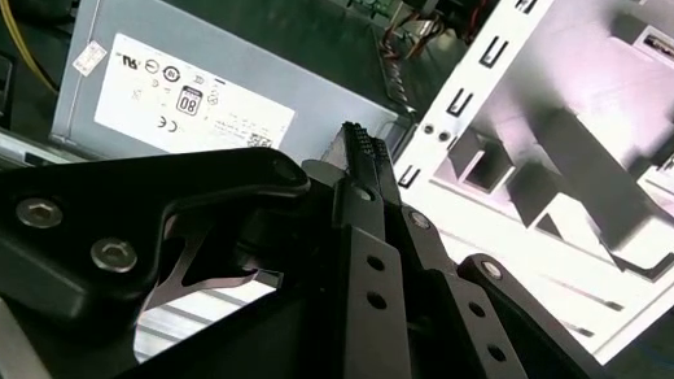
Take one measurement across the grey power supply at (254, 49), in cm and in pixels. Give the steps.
Actual size ≈ 15.0 cm
Endpoints: (71, 46), (376, 51)
Apparent size = sqrt((376 - 71)^2 + (51 - 46)^2) = 305 px
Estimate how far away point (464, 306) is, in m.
0.092
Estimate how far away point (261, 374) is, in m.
0.071
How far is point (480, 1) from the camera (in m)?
0.186
